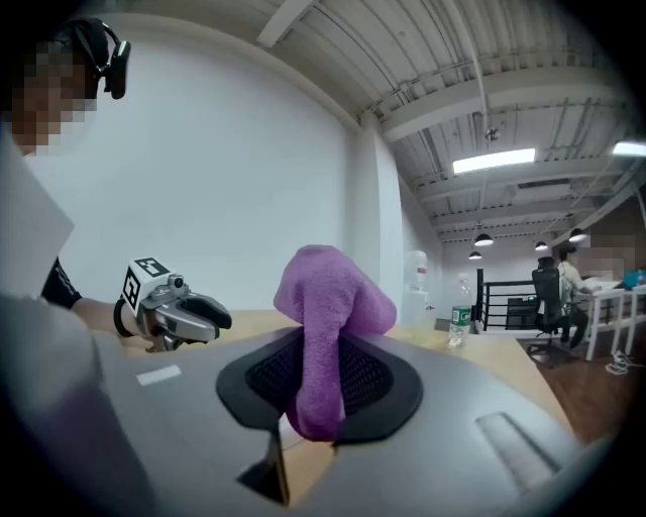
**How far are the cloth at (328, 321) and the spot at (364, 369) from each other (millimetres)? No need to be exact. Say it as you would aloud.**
Thirty-five millimetres.

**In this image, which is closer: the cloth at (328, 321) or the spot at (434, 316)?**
The cloth at (328, 321).

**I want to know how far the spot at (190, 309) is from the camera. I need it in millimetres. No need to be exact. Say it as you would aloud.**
One hundred ninety-seven millimetres.

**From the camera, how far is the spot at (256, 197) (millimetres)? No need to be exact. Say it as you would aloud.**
Seven hundred eighty-nine millimetres.

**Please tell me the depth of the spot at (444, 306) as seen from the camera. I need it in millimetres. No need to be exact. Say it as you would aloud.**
Four thousand two hundred ninety millimetres.

